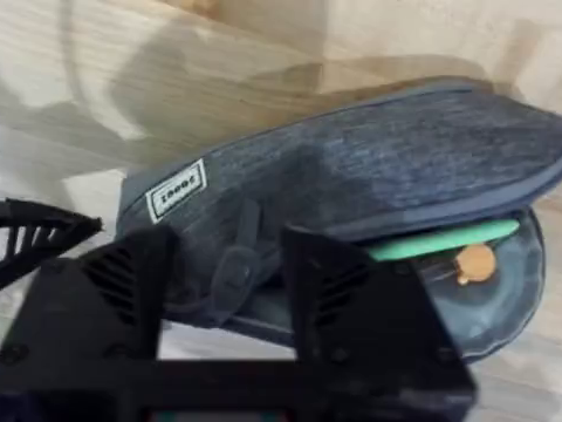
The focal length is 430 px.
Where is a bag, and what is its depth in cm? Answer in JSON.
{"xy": [436, 157], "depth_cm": 18.1}
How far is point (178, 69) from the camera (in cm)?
23.2
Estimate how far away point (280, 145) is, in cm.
20.7
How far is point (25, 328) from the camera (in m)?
0.12
